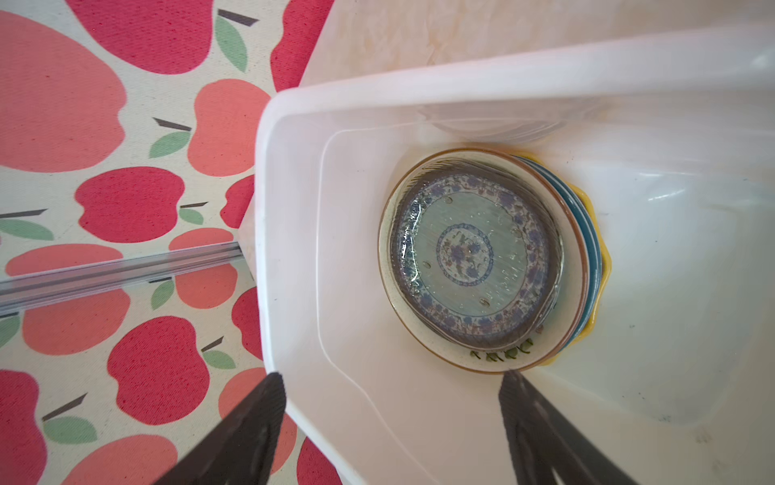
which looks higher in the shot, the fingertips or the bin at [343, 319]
The bin at [343, 319].

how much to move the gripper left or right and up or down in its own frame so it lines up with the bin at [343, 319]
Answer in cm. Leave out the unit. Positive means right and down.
[-4.7, 11.3]

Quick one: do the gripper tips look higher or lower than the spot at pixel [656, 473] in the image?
Higher.

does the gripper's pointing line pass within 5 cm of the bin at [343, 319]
No.

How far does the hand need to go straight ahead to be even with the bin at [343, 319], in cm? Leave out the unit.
14.9

